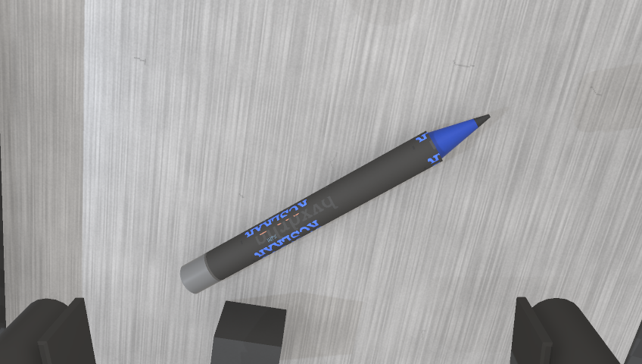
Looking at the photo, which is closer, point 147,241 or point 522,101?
point 522,101

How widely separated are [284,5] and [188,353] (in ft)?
0.56

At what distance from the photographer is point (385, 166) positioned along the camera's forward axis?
225 millimetres

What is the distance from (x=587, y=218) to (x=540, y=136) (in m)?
0.04

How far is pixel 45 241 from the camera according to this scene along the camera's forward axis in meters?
0.25

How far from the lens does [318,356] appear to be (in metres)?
0.27

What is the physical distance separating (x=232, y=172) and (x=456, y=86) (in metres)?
0.10

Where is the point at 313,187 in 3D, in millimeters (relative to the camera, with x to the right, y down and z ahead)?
(-3, 2, 242)

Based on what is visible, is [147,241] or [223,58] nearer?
[223,58]

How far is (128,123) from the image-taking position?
0.23 metres

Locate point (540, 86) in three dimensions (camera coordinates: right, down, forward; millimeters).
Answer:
(89, -39, 227)

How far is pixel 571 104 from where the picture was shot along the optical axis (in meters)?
0.23

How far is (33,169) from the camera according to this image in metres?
0.24

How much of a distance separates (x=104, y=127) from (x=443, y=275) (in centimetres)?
16.3

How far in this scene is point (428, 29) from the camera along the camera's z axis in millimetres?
220

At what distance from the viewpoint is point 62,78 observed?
22.8 centimetres
